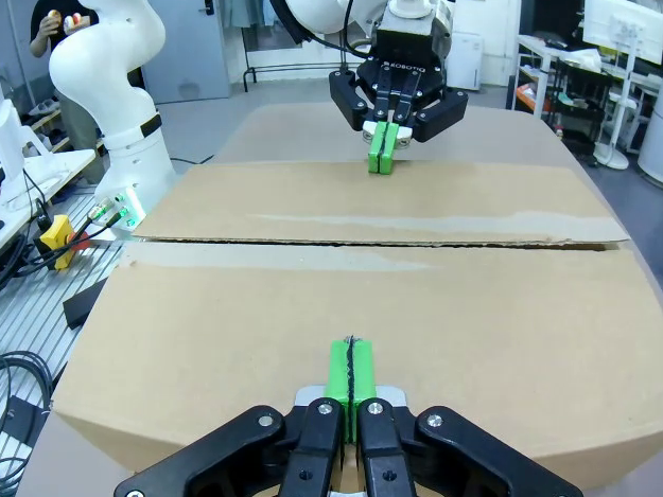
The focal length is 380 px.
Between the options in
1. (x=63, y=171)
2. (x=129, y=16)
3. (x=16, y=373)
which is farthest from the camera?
(x=63, y=171)

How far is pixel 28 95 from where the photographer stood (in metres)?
2.419

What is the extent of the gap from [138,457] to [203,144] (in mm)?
2860

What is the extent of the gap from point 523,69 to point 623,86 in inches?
34.11

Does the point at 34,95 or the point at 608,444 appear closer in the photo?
the point at 608,444

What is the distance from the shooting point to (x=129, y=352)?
165 mm

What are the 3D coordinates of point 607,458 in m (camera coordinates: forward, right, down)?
(0.131, 0.136, 0.102)

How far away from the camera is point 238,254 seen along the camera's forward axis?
230 millimetres

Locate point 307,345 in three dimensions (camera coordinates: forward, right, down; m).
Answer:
(0.165, -0.011, 0.043)

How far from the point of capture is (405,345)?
17.0cm

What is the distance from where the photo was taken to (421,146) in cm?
56.4

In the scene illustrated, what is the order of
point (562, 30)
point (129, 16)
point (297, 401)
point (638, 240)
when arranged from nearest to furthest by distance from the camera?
point (297, 401) < point (129, 16) < point (638, 240) < point (562, 30)

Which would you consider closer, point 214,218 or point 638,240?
point 214,218

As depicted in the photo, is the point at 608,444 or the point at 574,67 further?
the point at 574,67

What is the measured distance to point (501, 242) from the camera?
224 millimetres

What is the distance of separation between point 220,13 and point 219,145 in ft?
5.330

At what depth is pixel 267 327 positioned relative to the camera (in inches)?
6.84

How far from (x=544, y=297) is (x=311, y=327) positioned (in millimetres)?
125

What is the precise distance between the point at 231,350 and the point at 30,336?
576mm

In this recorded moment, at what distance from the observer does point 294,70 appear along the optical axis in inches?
149.59

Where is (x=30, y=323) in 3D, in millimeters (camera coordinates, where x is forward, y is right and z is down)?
(514, -529, 129)

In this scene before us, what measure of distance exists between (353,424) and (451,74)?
13.089 feet

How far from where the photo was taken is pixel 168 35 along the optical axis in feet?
10.544
